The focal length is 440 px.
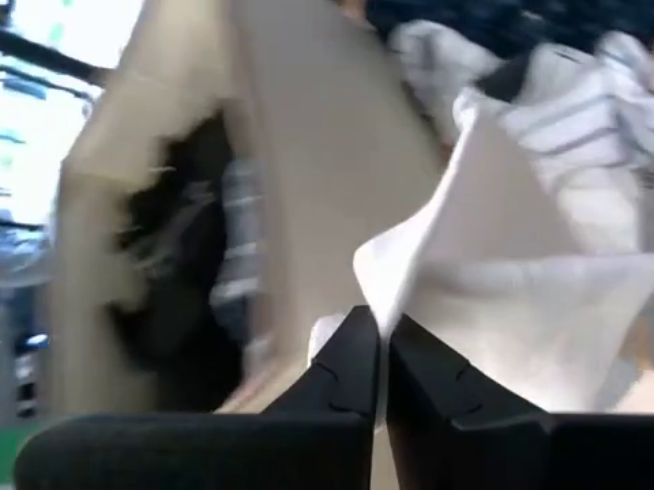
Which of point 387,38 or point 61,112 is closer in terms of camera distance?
point 387,38

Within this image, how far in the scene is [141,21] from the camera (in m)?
0.322

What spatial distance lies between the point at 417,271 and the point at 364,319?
1.9cm

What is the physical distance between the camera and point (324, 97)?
0.840 feet

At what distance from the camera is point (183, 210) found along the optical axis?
0.326m

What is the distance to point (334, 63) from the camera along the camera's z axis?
0.958ft

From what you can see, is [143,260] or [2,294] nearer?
[143,260]

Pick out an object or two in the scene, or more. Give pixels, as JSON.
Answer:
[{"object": "white garment", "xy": [390, 278]}]

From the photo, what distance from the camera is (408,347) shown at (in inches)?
3.13

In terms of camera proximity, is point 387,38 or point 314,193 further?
point 387,38

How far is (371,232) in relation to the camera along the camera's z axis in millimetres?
221

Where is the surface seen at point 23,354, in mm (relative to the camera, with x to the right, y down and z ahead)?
(-2068, 749, 3019)

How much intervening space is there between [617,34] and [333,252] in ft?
0.661

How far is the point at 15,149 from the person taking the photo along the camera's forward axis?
323.9 cm

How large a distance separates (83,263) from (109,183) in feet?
0.277

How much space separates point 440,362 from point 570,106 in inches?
9.41

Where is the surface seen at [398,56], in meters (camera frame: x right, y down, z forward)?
(0.054, -0.143, 0.335)

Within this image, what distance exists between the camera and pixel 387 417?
0.291 ft
